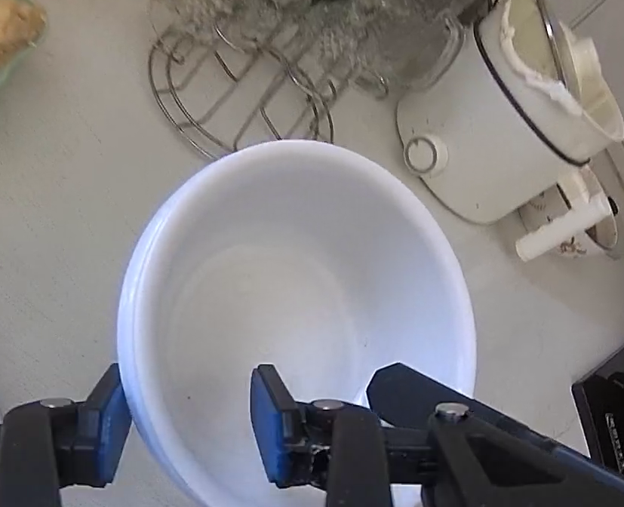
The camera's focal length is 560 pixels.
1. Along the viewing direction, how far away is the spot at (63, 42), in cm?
Roughly 37.5 cm.
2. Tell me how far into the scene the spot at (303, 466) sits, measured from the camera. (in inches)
Approximately 4.2 in.
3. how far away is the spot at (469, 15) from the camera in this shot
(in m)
I'd estimate 0.495 m.
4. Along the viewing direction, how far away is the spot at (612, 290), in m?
0.733 m or so.
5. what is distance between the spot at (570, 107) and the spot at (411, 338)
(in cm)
Best guess: 31.3 cm.
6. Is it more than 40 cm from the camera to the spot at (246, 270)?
no
